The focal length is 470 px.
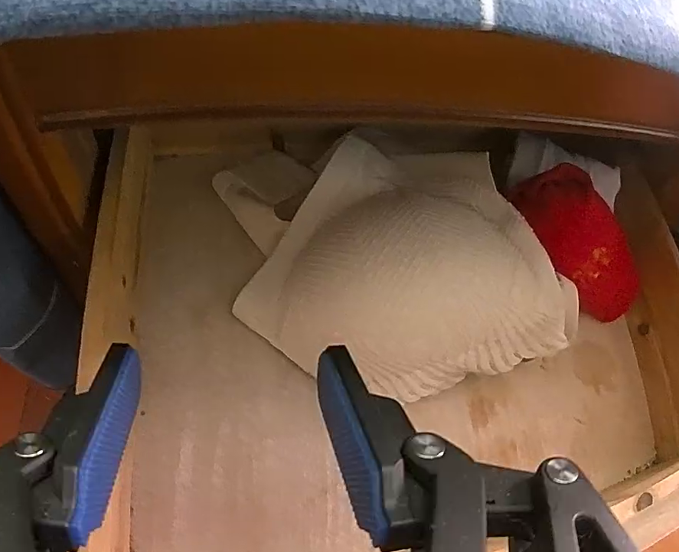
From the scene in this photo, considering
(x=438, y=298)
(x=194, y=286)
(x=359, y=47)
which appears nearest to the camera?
(x=359, y=47)

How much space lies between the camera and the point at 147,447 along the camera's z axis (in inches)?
8.88

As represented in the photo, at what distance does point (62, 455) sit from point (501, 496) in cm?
8.1

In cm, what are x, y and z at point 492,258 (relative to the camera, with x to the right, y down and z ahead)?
(7.9, -0.7, 23.2)

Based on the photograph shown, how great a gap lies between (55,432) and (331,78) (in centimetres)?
14.0

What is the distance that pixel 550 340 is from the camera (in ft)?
0.776

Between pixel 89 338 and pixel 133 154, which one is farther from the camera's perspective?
pixel 133 154

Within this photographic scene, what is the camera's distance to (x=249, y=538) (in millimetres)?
215

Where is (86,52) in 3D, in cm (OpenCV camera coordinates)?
(-8.1, -7.4, 12.5)

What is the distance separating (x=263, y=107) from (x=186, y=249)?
0.474 feet

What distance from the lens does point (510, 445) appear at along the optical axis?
264mm

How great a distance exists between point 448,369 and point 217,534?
0.146m

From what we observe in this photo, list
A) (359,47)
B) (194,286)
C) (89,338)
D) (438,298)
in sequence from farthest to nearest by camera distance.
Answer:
(194,286) > (438,298) > (89,338) > (359,47)

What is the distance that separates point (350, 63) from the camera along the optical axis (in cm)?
15.1

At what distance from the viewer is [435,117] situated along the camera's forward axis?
0.604 feet

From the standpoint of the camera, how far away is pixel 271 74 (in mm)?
151

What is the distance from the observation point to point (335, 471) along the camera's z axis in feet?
0.791

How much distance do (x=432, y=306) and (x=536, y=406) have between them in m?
0.121

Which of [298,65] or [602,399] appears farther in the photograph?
[602,399]

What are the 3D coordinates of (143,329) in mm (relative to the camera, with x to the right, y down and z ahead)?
(-112, 33, 255)

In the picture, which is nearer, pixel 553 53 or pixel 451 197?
pixel 553 53

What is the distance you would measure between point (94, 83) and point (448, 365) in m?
0.208

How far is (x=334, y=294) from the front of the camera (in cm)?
23.6
